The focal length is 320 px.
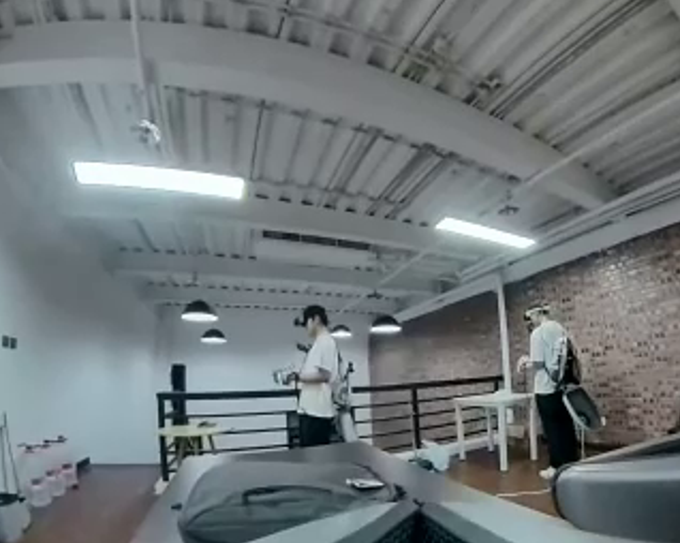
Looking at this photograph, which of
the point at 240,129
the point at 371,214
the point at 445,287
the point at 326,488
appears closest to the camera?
the point at 326,488

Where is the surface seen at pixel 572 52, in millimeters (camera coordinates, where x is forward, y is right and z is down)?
(1672, 1444, -1590)

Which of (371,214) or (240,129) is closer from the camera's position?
(240,129)

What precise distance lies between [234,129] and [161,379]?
5378 millimetres

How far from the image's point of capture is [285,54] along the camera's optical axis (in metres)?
1.901

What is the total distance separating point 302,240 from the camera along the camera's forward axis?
425.3cm

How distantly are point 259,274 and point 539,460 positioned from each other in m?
4.974

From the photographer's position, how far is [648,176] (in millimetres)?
2608

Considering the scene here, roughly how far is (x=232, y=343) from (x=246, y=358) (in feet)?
1.421

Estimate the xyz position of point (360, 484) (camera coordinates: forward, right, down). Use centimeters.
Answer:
(61.7, 2.7, 46.9)

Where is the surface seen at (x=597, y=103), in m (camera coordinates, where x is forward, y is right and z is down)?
(2.003, 1.965, -1.489)

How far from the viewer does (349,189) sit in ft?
12.003

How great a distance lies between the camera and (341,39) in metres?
1.947

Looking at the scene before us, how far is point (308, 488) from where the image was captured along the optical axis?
1.871 feet

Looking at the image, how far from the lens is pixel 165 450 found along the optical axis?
9.475ft

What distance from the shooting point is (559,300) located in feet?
12.093

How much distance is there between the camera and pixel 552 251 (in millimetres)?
3867

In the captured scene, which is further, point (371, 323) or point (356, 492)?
point (371, 323)

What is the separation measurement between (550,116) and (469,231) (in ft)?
4.314

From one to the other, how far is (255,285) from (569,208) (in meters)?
5.780

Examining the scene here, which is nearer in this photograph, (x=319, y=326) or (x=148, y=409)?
(x=319, y=326)

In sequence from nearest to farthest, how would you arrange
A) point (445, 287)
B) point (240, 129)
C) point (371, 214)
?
point (240, 129) → point (371, 214) → point (445, 287)

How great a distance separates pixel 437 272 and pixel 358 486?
5.055 metres
